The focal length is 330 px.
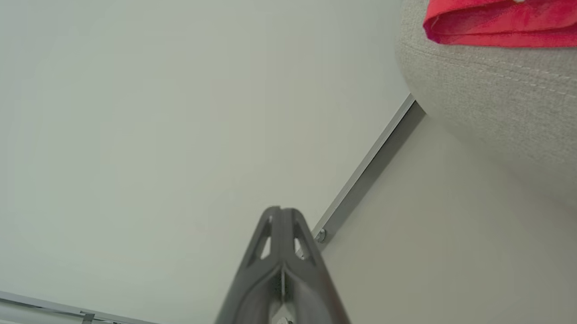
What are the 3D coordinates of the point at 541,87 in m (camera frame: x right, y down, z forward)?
(0.148, -0.044, 0.199)

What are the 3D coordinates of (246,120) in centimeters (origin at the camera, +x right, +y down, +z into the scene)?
(-8.0, -7.8, 63.3)

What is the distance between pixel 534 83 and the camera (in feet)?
0.666

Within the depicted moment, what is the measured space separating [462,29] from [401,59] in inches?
4.33

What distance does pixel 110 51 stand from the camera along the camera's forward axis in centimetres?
52.9

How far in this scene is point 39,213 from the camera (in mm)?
609

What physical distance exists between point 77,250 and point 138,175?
9.28 inches

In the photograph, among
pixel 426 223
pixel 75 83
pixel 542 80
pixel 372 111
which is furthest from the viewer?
pixel 372 111

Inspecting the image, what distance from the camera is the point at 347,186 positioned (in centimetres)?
75.0

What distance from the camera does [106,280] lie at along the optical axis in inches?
28.23

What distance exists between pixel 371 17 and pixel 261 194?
1.309 ft

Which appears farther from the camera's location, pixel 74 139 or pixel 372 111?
pixel 372 111

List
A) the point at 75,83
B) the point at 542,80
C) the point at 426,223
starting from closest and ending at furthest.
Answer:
the point at 542,80 < the point at 75,83 < the point at 426,223

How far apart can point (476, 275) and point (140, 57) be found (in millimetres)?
636

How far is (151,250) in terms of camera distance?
0.710 metres

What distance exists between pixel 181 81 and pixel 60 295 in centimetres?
58.1

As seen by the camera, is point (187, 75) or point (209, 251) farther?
point (209, 251)

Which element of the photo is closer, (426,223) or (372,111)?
(426,223)

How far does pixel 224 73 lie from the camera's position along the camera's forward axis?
0.586m

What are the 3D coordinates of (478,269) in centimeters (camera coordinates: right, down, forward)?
(28.9, 16.5, 49.7)

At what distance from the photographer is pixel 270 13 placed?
564 mm

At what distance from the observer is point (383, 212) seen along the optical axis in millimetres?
718

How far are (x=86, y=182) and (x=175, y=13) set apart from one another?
0.355 metres
